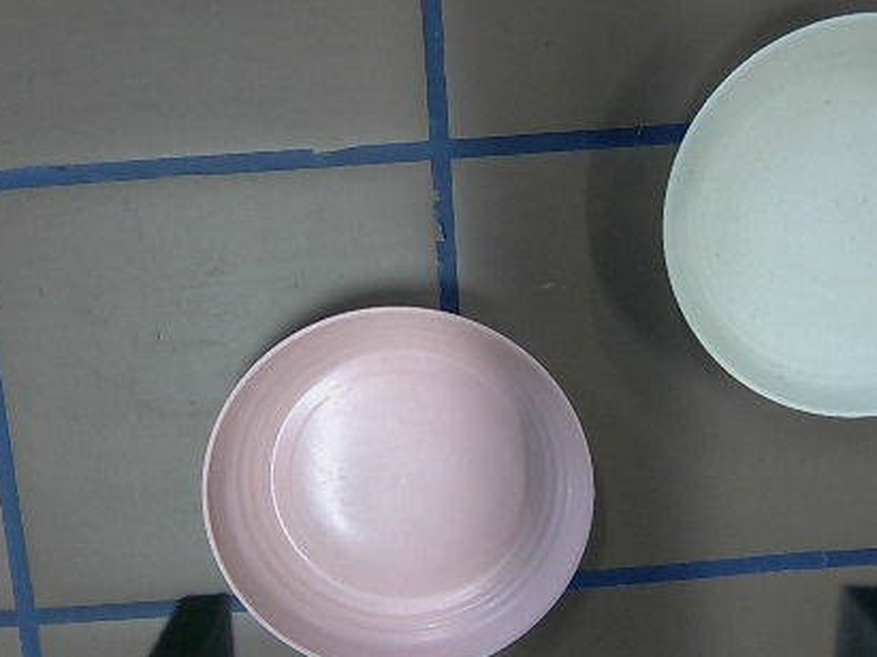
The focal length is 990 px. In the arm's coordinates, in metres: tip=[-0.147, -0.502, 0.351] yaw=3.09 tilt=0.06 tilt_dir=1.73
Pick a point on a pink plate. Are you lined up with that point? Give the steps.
Pink plate: pixel (400, 472)
Spot straight below the gripper: (467, 254)
Error right in the image: about -0.037 m
Error up in the image: about -0.119 m
Image right, in the arm's axes = (cos(yaw), sin(yaw)) = (cos(3.09), sin(3.09)) = (-0.999, 0.052)
Image up, in the arm's axes = (-sin(yaw), cos(yaw)) = (-0.052, -0.999)
Move = error right * image right + error up * image up = -0.037 * (-0.999, 0.052) + (-0.119) * (-0.052, -0.999) = (0.043, 0.117) m
New position = tip + move = (-0.147, -0.502) + (0.043, 0.117) = (-0.104, -0.385) m
Length of the move = sqrt(0.043^2 + 0.117^2) = 0.125 m
Lined up (within 0.02 m)? 0.125 >= 0.02, so no
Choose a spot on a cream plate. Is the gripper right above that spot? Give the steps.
Cream plate: pixel (865, 205)
Spot straight below the gripper: (467, 254)
Error right in the image: about 0.205 m
Error up in the image: about 0.024 m
Image right, in the arm's axes = (cos(yaw), sin(yaw)) = (cos(3.09), sin(3.09)) = (-0.999, 0.052)
Image up, in the arm's axes = (-sin(yaw), cos(yaw)) = (-0.052, -0.999)
Move = error right * image right + error up * image up = 0.205 * (-0.999, 0.052) + 0.024 * (-0.052, -0.999) = (-0.206, -0.013) m
New position = tip + move = (-0.147, -0.502) + (-0.206, -0.013) = (-0.353, -0.515) m
Length of the move = sqrt((-0.206)^2 + (-0.013)^2) = 0.206 m
Lined up (within 0.02 m)? 0.206 >= 0.02, so no
